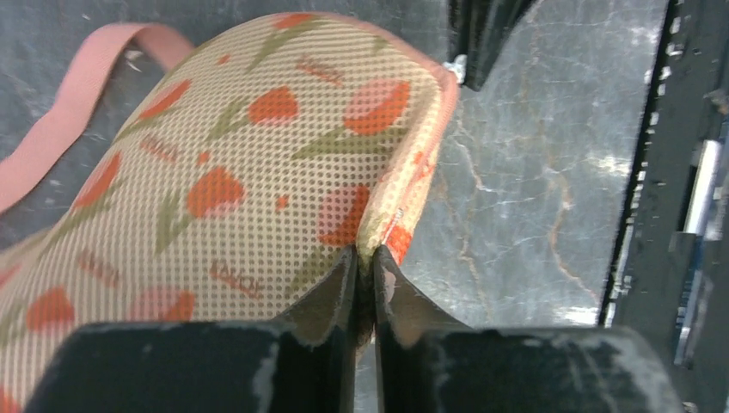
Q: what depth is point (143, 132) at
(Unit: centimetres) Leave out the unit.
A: 17.6
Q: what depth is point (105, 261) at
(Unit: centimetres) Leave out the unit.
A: 15.0
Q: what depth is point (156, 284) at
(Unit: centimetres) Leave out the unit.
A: 14.6
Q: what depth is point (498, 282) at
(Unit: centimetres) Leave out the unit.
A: 25.2
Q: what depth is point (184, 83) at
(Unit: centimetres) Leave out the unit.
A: 17.8
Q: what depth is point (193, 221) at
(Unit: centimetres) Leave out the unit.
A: 15.2
